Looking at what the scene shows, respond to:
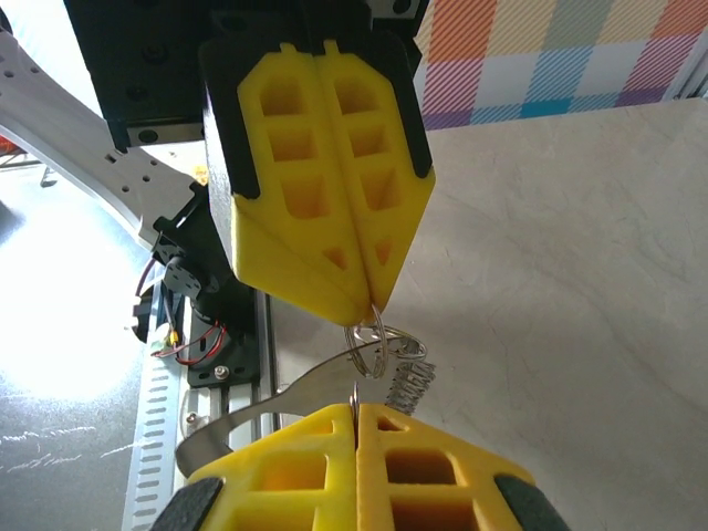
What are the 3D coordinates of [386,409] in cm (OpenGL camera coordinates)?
(0.8, -2.8, -8.6)

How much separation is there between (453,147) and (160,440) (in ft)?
1.72

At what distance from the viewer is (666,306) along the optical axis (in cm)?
46.6

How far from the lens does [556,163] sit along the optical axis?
0.61 metres

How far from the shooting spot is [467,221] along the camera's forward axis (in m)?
0.55

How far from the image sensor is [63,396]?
428 mm

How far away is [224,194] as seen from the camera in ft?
0.34

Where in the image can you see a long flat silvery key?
(260, 412)

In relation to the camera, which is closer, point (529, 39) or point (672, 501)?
point (672, 501)

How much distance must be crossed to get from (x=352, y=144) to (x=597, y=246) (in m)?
0.51

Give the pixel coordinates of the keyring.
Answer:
(373,334)

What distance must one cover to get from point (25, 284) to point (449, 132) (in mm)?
601

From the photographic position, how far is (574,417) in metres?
0.40

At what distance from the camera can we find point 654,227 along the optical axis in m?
0.53

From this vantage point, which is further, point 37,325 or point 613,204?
point 613,204

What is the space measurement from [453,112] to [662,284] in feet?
1.31

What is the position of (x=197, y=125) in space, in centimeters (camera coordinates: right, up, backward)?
(-5.1, 4.8, -14.7)

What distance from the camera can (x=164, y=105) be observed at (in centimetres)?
13.0

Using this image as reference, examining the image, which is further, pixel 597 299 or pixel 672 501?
pixel 597 299
